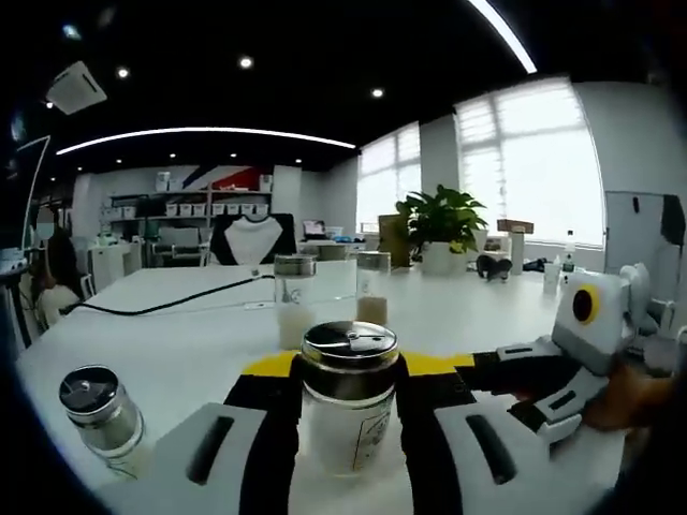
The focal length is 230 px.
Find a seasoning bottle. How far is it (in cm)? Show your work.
Position in the image: (373, 263)
Opposite edges: (356, 288), (385, 288)
Size in pixels = 385 - 356 = 29 px
True size: about 4.5 cm
Distance = focal length * true size / size in pixels = 230 * 4.5 / 29 = 35.7 cm
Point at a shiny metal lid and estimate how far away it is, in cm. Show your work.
Position in the image: (298, 265)
Opposite edges: (274, 266), (315, 266)
Size in pixels = 315 - 274 = 41 px
True size: about 5.0 cm
Distance = focal length * true size / size in pixels = 230 * 5.0 / 41 = 28.0 cm
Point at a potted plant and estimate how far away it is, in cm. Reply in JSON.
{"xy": [444, 220], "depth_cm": 81.9}
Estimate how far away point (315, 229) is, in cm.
334.6
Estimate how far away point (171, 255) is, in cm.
317.3
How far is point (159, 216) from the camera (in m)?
2.51
